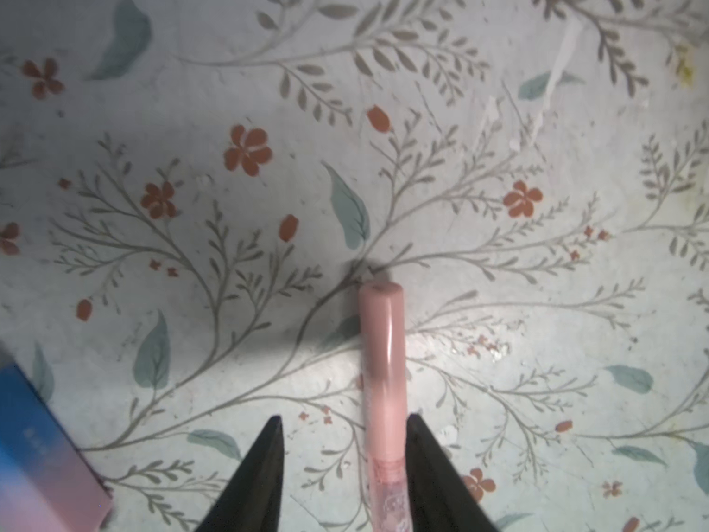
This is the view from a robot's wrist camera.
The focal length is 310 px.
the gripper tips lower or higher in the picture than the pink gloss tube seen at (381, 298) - Lower
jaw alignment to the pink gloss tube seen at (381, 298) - Right: 0.014 m; up: 0.024 m
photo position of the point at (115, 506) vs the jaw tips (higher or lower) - Lower
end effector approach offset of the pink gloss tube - 0.031 m
